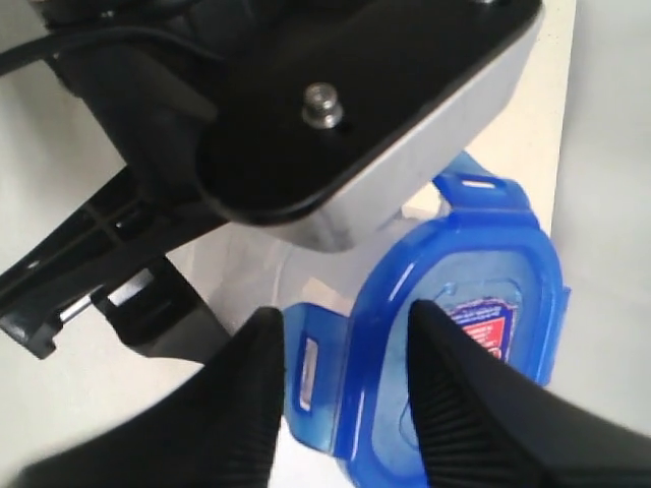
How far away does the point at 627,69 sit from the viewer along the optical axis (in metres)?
0.445

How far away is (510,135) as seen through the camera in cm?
37.3

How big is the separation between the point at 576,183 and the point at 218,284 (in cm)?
33.8

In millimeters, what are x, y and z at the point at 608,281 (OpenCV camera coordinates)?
(276, 56, 491)

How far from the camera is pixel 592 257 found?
50.0cm

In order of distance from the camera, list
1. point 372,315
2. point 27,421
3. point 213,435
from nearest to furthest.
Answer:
1. point 213,435
2. point 372,315
3. point 27,421

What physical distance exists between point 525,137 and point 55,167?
32.0cm

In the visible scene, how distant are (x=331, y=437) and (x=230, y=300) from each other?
15.6 cm

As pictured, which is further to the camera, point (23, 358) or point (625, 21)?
point (625, 21)

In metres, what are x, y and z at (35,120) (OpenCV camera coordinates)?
(-0.114, -0.041, 0.199)

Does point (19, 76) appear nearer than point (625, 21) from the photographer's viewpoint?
Yes

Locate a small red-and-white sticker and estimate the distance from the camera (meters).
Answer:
[487, 323], 0.147 meters

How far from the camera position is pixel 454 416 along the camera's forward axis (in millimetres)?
78

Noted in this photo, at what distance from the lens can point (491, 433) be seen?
6.4 centimetres

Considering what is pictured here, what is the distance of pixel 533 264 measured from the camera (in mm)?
149

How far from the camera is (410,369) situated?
0.354ft

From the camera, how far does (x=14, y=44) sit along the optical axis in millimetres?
188

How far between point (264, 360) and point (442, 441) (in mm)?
33

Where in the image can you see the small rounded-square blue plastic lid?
[473, 269]
